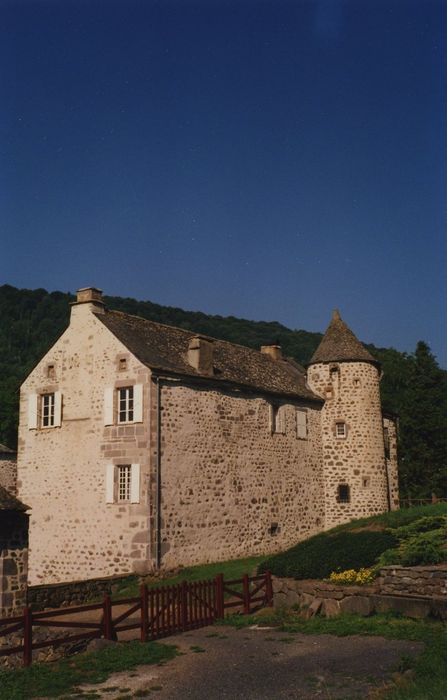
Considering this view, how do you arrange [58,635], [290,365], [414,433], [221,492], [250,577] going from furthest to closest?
[414,433], [290,365], [221,492], [250,577], [58,635]

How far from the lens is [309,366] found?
30.6 meters

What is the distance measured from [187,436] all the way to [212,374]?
2620mm

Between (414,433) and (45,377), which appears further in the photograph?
(414,433)

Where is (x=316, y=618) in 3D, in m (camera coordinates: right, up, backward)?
(1.91, -5.51, -14.30)

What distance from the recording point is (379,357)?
193ft

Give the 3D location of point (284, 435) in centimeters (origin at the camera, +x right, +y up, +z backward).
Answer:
(240, -336, -2744)

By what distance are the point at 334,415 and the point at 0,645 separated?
18476 mm

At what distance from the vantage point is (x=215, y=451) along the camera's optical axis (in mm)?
23875

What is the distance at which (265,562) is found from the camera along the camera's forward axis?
1762cm

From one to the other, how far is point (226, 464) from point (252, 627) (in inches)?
407

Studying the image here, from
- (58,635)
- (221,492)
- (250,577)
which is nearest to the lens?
(58,635)

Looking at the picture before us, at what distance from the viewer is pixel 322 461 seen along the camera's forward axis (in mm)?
29609

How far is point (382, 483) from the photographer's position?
95.5ft

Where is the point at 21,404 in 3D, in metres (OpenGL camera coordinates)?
(-7.41, -2.00, -25.58)

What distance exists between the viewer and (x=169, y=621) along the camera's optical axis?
45.2 feet

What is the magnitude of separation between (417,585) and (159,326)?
14794mm

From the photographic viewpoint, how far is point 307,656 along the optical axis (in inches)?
448

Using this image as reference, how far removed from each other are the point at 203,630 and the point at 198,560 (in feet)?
27.7

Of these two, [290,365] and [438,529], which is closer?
[438,529]

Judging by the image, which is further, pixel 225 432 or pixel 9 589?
pixel 225 432

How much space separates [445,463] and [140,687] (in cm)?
3536

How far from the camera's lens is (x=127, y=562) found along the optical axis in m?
21.0
